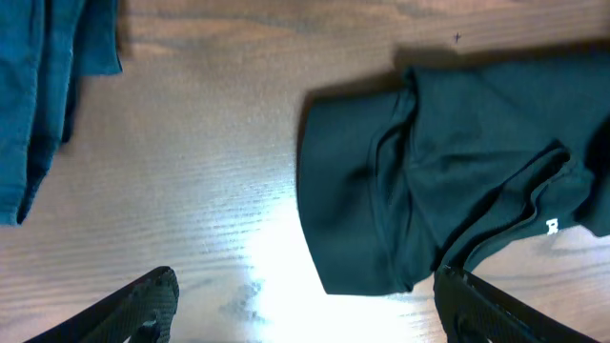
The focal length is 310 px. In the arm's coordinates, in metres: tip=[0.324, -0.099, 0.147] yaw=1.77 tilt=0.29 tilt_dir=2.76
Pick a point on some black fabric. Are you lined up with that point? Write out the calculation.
Black fabric: at (452, 161)
Spot straight below the gripper: (274, 172)
Error right in the image ≈ 0.149 m
Error up in the image ≈ 0.008 m
Image right, in the arm's axes = (cos(yaw), sin(yaw)) = (cos(1.77), sin(1.77)) = (-0.198, 0.980)
Image up, in the arm's axes = (-sin(yaw), cos(yaw)) = (-0.980, -0.198)
Move = error right · image right + error up · image up = 0.149 · (-0.198, 0.980) + 0.008 · (-0.980, -0.198) = (-0.037, 0.144) m
Target = tip + move = (0.324, -0.099) + (-0.037, 0.144) = (0.287, 0.045) m
Length of the move = √((-0.037)² + 0.144²) = 0.149 m
Lined up (within 0.02 m)? 0.149 ≥ 0.02, so no
